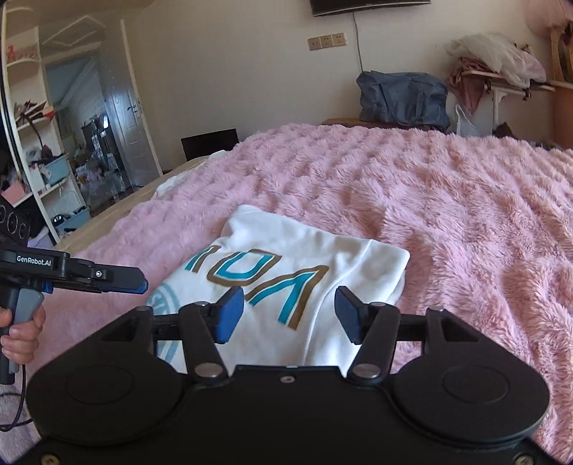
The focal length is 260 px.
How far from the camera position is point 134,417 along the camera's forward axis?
36 millimetres

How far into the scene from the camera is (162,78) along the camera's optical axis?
2.099 m

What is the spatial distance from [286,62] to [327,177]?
1.537m

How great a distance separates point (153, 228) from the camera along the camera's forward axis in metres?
0.464

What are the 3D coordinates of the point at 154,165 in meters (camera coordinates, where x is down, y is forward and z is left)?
(-0.711, 2.564, 1.448)

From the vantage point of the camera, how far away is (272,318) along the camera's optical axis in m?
0.232

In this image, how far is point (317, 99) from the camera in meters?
1.663

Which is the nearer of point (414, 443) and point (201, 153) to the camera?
point (414, 443)

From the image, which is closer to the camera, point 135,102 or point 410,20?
point 410,20

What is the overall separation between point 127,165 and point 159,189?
9.055ft

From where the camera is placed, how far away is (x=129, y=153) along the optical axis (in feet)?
8.996

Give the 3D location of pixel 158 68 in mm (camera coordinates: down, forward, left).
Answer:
(-1610, 2044, 1277)

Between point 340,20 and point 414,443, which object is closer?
point 414,443

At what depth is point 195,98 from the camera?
208.4cm

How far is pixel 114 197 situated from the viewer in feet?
12.717

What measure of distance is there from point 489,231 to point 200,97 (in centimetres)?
237.9

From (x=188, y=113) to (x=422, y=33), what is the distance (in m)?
2.048

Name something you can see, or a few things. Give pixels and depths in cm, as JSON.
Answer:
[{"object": "blue bag", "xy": [401, 97], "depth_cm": 121.7}]
